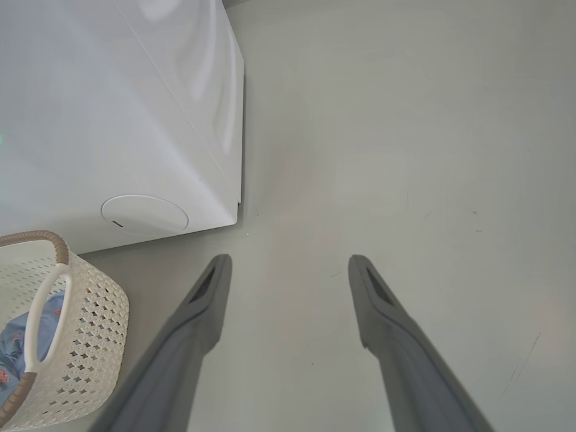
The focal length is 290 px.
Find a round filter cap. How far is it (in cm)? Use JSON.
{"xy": [143, 214], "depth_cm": 38.1}
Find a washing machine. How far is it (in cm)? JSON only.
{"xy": [75, 120], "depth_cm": 24.5}
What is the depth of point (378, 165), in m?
0.422
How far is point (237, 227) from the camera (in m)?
0.431
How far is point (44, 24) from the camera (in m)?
0.180
